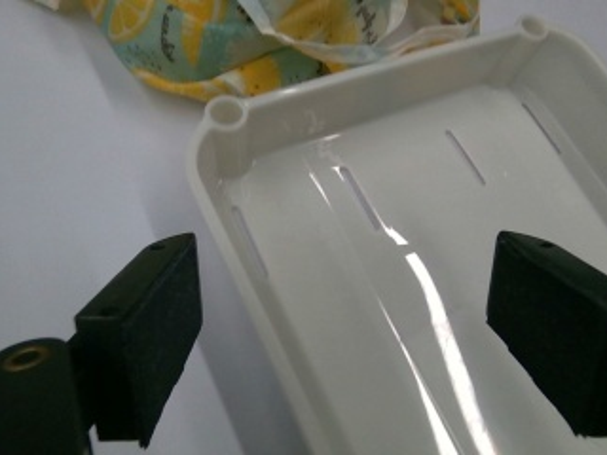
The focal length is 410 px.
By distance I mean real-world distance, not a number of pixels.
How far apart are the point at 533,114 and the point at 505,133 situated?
0.082 ft

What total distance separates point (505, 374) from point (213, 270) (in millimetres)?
133

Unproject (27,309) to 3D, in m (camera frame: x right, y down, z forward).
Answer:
(-0.106, 0.032, 0.158)

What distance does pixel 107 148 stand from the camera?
18.7 cm

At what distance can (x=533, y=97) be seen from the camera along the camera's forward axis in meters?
0.233

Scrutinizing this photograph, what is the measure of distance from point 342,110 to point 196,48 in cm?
7.0

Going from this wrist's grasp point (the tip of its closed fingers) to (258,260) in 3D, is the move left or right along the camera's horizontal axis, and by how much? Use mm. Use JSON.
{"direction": "left", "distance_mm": 29}

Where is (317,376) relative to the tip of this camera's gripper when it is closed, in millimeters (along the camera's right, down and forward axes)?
(-5, 53, 51)

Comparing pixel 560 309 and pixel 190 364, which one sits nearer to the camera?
pixel 560 309

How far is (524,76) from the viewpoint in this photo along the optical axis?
229 millimetres

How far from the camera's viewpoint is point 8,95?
19.0cm

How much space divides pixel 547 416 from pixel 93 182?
218mm

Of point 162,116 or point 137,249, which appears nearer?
point 137,249

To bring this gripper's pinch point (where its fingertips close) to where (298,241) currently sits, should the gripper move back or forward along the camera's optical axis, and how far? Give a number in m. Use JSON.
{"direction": "forward", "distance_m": 0.070}

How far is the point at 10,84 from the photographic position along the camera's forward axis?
19.2cm

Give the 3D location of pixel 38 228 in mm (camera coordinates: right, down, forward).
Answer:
(-109, 0, 170)

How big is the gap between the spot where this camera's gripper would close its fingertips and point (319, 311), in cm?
6.7

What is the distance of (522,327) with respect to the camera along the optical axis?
8.3 cm

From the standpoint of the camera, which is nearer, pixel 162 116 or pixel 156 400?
pixel 156 400

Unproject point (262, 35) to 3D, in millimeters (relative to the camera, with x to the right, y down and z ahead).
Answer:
(-18, -83, 178)

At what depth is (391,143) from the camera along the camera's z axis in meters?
0.209

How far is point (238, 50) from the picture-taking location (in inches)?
7.08

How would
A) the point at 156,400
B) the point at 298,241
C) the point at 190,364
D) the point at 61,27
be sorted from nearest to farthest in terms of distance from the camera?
the point at 156,400, the point at 190,364, the point at 298,241, the point at 61,27

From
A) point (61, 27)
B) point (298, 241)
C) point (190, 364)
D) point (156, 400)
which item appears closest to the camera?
point (156, 400)

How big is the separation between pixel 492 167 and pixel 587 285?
0.157 m

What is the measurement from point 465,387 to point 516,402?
0.076ft

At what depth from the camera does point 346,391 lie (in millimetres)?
163
